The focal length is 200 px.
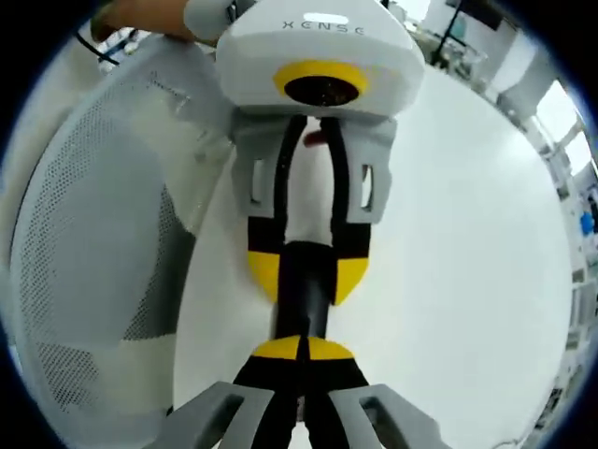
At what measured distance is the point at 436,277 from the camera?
0.537ft

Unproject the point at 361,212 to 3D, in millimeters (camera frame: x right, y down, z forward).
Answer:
(37, -16, 114)

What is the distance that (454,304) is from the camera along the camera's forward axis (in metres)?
0.155

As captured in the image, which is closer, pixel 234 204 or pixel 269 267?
pixel 269 267

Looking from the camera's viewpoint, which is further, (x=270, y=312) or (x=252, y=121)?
(x=270, y=312)

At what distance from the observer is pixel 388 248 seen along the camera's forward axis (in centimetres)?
17.1

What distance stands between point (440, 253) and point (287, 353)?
0.596 ft

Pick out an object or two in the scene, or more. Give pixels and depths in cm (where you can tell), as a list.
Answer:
- chair (103,242)
- remote (301,304): 14.5 cm

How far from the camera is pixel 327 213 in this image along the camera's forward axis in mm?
179

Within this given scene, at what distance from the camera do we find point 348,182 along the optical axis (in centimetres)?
10.6

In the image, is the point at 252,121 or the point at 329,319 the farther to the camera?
the point at 329,319

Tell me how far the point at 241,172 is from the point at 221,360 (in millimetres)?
154

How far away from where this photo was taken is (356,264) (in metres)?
0.127

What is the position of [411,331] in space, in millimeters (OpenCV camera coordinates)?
(105, 87, 150)

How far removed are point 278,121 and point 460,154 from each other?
29.8 centimetres

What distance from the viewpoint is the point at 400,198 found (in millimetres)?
186

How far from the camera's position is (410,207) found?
0.184 metres

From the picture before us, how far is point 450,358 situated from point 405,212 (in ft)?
0.567
